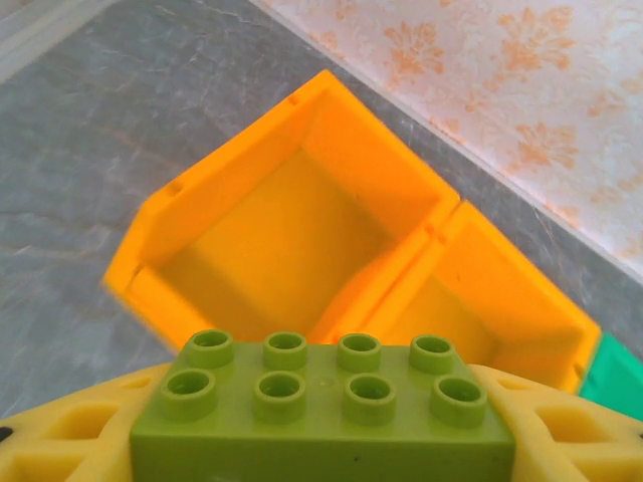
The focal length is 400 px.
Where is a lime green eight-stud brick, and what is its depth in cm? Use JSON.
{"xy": [327, 402], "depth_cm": 6.4}
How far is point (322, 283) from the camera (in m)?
0.286
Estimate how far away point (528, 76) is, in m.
0.305
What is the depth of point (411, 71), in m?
0.354
